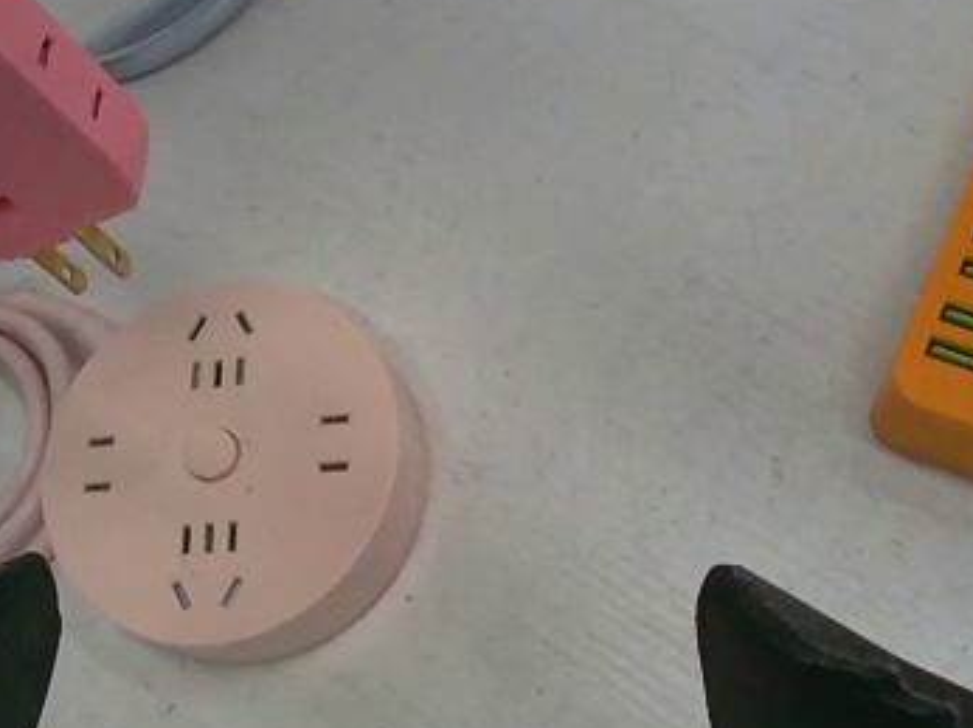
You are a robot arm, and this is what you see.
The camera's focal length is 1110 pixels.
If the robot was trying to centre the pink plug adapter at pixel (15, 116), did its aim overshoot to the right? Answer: yes
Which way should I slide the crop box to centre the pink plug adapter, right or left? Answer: left
